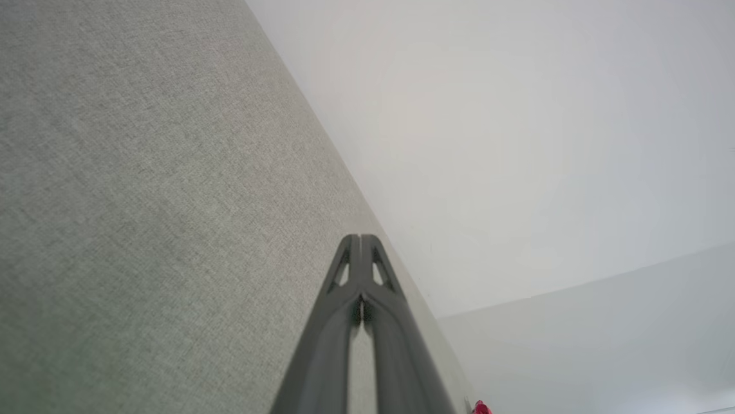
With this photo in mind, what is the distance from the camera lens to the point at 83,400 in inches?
4.41

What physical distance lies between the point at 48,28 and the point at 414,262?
0.77 metres

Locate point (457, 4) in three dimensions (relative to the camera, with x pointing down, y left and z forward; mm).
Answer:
(-304, -134, 443)

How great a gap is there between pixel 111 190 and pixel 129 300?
0.05 metres

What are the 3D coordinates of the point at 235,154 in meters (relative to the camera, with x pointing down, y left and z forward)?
(-0.038, 0.096, 0.218)

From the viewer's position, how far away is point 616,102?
1.593 ft

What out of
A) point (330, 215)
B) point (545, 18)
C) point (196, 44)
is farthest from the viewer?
point (545, 18)

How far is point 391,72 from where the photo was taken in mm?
517

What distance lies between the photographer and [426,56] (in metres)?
0.50

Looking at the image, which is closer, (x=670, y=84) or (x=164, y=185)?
(x=164, y=185)

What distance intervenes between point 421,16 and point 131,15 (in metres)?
0.40

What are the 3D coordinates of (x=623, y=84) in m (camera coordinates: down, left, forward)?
(-0.192, -0.400, 0.465)

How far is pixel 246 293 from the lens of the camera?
0.19 m

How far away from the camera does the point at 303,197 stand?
0.28 m

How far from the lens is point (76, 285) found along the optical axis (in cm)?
11.8

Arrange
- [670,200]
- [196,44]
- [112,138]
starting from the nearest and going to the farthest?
[112,138], [196,44], [670,200]

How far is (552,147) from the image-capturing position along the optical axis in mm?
558

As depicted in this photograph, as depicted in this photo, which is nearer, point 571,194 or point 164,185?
point 164,185

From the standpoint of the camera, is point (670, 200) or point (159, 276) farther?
point (670, 200)

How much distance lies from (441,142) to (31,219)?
563 millimetres

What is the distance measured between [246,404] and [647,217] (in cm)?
79.1

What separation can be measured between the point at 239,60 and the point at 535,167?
54.6 cm

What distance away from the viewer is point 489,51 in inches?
18.77
